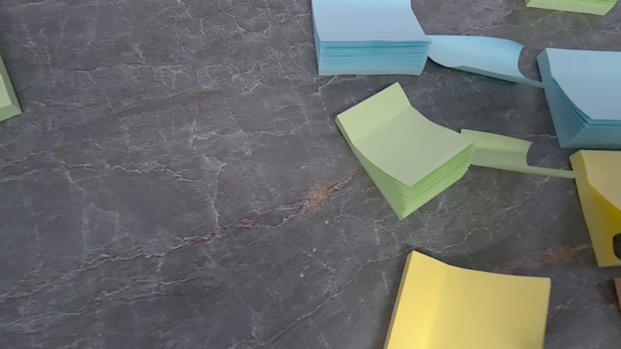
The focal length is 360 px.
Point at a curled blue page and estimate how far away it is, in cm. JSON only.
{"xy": [480, 54], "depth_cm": 27.1}
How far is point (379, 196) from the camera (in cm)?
23.0
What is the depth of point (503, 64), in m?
0.272
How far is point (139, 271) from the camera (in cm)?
19.6
